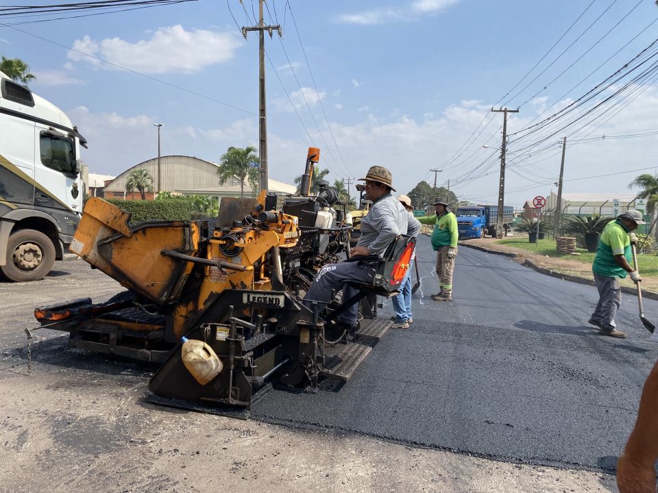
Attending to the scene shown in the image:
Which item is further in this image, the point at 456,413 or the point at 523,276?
the point at 523,276

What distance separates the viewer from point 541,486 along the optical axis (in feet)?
8.77

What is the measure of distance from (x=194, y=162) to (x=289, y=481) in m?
67.8

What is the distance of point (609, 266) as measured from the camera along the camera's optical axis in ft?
19.7

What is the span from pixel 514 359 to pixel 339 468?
2.81m

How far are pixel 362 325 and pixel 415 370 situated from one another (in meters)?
1.03

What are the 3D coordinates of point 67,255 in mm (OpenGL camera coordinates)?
(-6556, -215, -12031)

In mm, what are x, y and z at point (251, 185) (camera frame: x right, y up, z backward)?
(-6568, 5167, -40875)

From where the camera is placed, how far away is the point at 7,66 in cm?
2033

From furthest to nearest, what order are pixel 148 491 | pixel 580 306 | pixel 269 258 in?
pixel 580 306, pixel 269 258, pixel 148 491

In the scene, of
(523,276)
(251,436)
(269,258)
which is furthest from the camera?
(523,276)

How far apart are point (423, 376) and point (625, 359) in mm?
2335

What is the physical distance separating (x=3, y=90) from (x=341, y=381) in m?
8.28

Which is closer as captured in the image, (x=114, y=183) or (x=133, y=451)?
(x=133, y=451)

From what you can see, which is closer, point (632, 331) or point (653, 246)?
point (632, 331)

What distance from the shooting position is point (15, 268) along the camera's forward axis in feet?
28.8

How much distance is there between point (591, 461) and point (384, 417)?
131cm

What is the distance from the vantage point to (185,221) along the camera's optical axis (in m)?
3.87

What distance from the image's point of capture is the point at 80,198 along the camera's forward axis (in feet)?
33.2

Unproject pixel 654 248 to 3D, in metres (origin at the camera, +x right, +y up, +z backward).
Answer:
(11.96, -0.06, -17.64)

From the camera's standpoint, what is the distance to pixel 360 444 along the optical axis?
308cm

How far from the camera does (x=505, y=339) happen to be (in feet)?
18.6

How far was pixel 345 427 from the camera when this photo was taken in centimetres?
329
